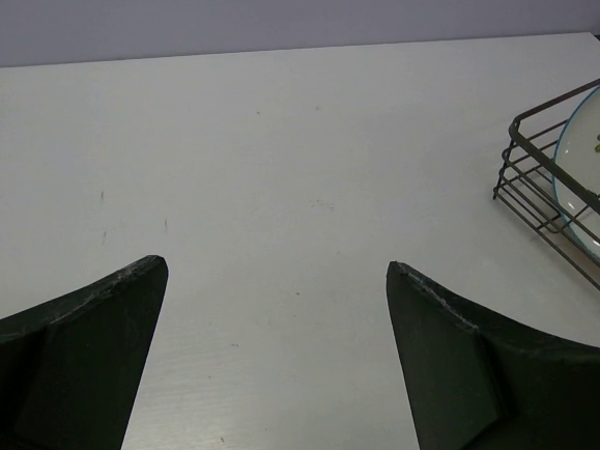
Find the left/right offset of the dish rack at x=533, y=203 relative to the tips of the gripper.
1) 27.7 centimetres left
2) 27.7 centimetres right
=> 2
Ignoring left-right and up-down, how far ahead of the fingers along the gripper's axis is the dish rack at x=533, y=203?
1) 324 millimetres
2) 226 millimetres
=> 2
